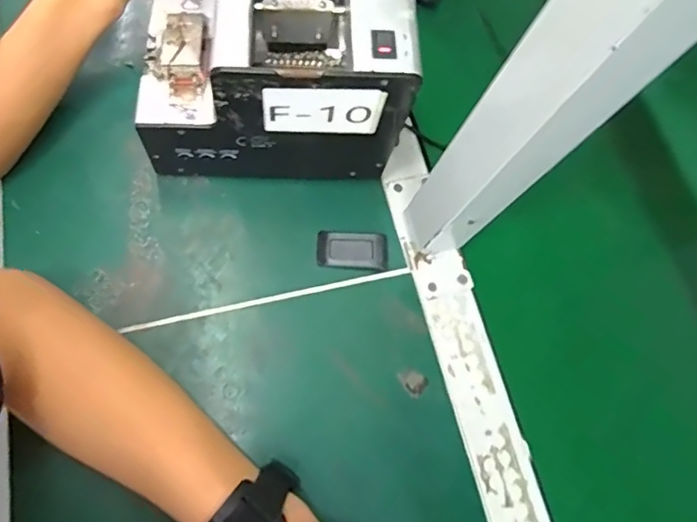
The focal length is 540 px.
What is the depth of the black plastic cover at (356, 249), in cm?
42.5
